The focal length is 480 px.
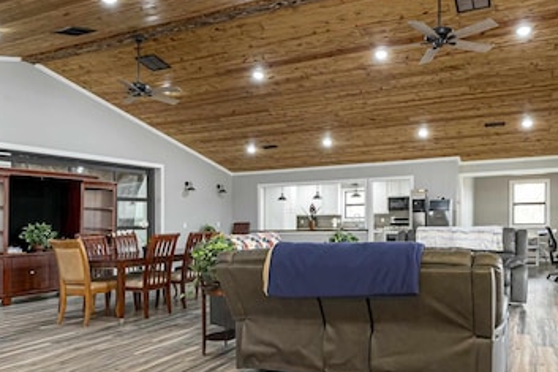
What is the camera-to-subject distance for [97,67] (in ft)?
26.2

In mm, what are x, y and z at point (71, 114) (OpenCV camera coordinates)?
(-3441, -1176, 8609)

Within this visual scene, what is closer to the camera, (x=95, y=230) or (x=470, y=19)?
(x=470, y=19)

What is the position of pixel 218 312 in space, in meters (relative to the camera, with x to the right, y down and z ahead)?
(-0.55, 1.20, 4.53)

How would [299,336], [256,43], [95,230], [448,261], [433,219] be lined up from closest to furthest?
1. [448,261]
2. [299,336]
3. [256,43]
4. [95,230]
5. [433,219]

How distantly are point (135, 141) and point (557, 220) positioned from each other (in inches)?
408

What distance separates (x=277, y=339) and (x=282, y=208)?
34.7ft

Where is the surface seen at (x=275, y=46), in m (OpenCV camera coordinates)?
(-0.01, -1.92, 6.80)

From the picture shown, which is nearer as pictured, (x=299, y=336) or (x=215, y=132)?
(x=299, y=336)

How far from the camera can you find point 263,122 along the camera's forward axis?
9.31 metres

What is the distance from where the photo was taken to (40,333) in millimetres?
5018

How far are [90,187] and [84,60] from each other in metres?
1.94

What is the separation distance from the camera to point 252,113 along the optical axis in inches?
353

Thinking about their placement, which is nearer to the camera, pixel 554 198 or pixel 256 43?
pixel 256 43

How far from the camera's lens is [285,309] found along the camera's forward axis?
3061 millimetres

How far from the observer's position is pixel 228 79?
7.89m

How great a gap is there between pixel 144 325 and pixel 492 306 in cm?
385

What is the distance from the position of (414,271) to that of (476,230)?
4238 mm

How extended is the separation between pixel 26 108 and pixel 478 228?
23.1 ft

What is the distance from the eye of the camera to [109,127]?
924cm

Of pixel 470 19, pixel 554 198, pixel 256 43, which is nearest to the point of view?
pixel 470 19

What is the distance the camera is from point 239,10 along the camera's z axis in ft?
19.9

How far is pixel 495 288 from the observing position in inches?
97.9
